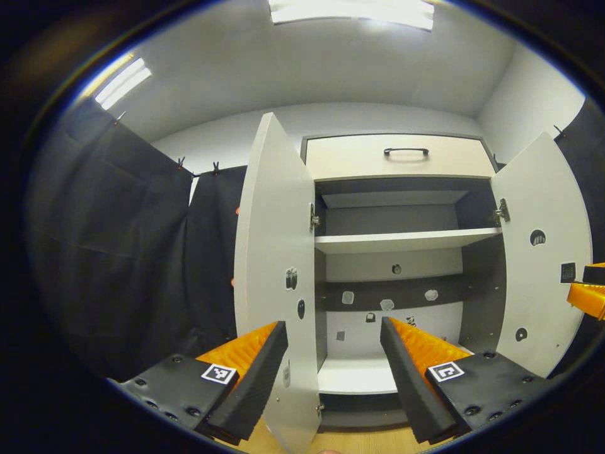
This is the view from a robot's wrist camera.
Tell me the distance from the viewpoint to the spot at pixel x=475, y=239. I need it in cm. 41.1
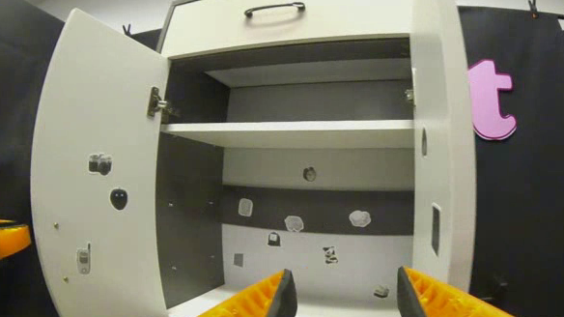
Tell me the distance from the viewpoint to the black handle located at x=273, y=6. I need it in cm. 18.8
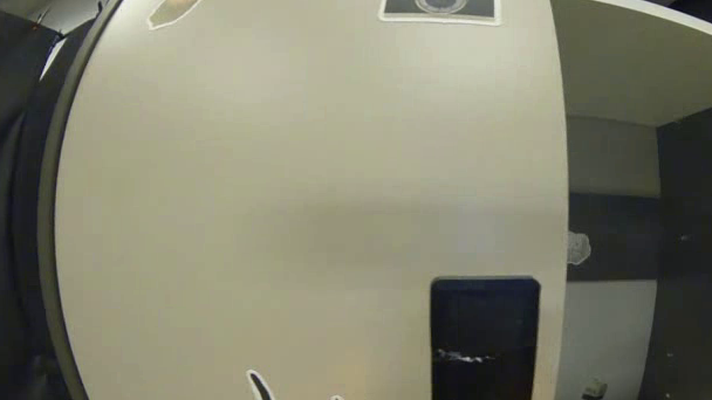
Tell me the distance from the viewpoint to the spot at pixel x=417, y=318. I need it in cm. 12.9
